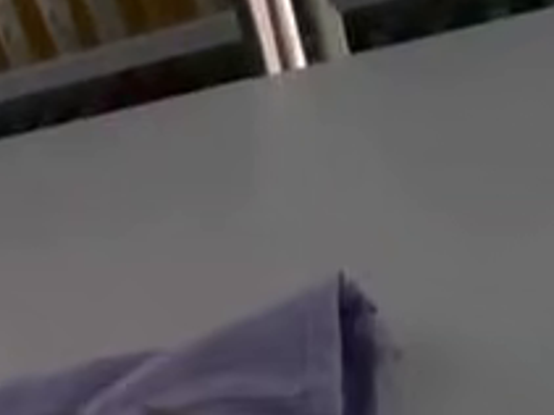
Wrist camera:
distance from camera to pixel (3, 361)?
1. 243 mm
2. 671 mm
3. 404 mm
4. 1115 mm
3. 404 mm

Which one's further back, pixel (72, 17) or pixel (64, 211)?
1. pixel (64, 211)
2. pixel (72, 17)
2. pixel (72, 17)

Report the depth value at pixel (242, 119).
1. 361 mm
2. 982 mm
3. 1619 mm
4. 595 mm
4. 595 mm

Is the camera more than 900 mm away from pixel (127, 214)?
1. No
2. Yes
1. No

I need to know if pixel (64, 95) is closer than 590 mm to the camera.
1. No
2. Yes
1. No

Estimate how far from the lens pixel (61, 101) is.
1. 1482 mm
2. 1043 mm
1. 1482 mm

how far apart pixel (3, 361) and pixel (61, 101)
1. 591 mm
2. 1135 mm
2. 1135 mm

